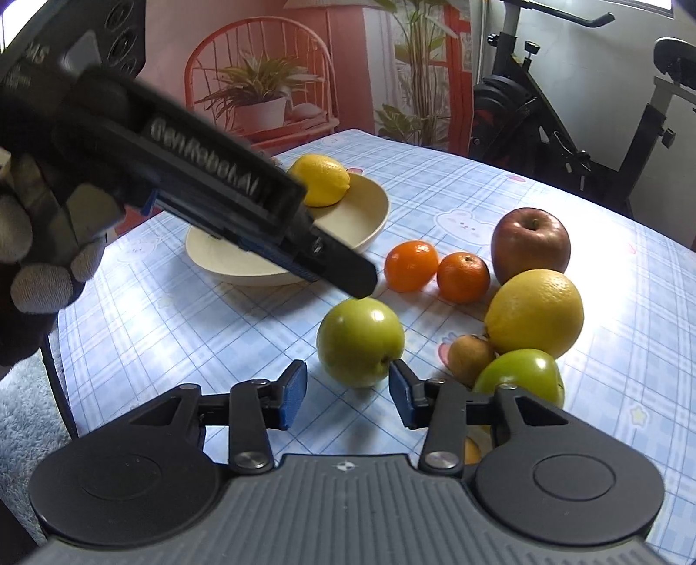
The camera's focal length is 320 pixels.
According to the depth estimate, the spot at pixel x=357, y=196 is 32.8 cm from the camera.
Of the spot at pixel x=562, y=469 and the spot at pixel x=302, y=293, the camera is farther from the spot at pixel x=302, y=293.
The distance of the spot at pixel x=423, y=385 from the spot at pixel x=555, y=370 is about 7.7 cm.
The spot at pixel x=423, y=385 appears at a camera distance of 10.6 cm.
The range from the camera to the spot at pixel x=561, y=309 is 14.6 cm.
